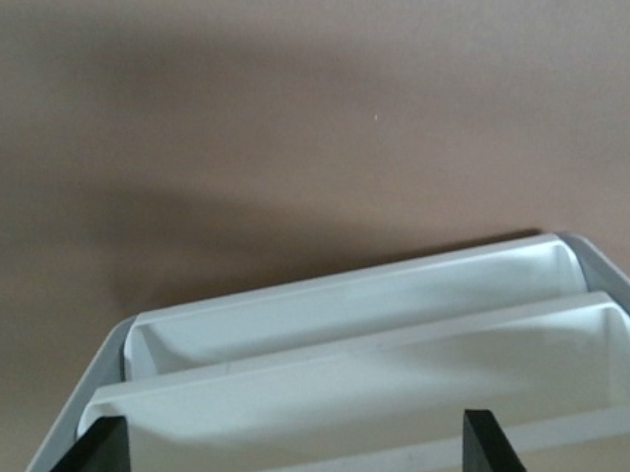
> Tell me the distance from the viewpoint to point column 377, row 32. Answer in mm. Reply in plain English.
In this image, the depth of point column 377, row 32 is roughly 282 millimetres.
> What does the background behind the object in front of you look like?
It is a plain, brownish surface with soft shadows across it.
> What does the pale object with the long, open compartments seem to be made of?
It seems to be made of smooth, hard plastic.
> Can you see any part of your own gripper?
Yes, two dark gripper fingers show at the bottom edge of the view.
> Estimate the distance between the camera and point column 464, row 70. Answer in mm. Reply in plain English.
The distance between the lens and point column 464, row 70 is 291 millimetres.
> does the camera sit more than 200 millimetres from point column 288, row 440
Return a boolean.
true
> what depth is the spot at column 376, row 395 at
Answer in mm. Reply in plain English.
The z-distance from the camera to the spot at column 376, row 395 is 271 millimetres.
